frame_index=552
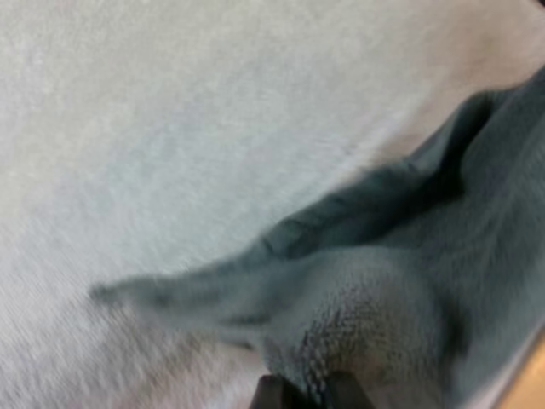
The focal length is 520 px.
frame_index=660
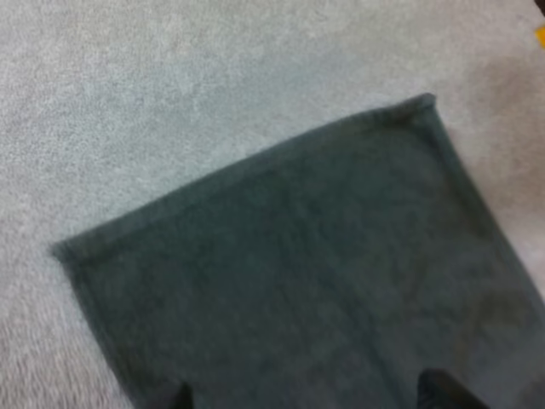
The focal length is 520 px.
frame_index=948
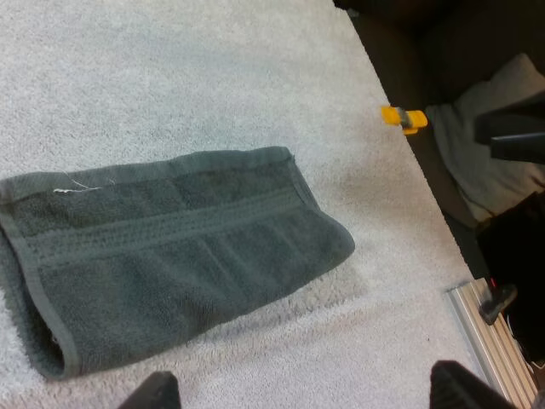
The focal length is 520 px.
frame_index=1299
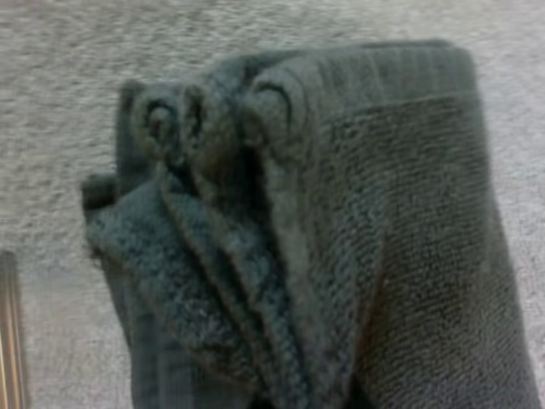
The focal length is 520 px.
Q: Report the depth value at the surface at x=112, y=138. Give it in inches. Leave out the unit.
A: 8.8
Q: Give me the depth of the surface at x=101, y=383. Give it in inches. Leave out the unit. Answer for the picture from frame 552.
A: 15.6
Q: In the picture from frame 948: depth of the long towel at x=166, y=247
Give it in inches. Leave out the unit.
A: 14.8
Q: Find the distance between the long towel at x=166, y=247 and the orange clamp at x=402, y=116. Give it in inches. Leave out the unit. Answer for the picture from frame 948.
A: 17.9
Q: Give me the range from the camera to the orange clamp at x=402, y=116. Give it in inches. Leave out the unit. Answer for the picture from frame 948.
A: 28.4
